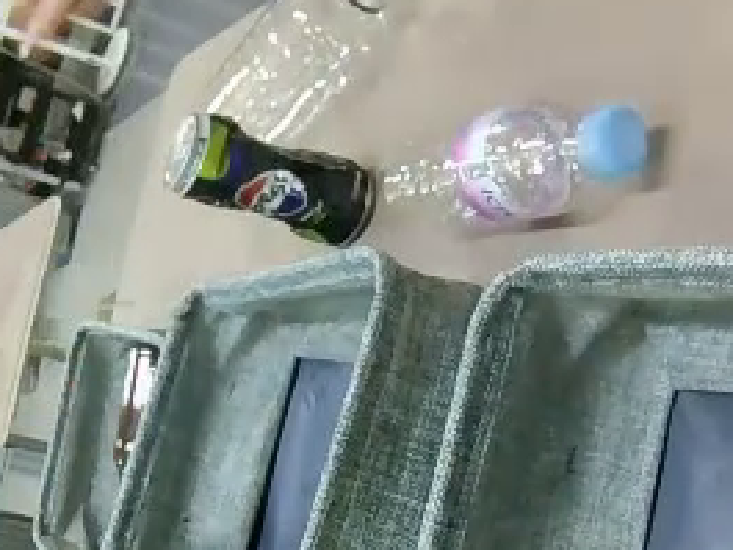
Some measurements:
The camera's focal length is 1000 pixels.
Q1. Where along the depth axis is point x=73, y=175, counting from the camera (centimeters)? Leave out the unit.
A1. 483.2

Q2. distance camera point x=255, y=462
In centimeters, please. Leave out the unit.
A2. 67.2

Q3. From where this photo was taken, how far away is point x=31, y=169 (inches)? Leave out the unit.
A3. 184.9

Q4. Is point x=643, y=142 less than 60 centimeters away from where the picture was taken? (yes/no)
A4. yes

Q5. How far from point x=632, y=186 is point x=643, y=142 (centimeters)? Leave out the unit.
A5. 3.4

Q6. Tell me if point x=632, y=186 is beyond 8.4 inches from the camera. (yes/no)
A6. yes

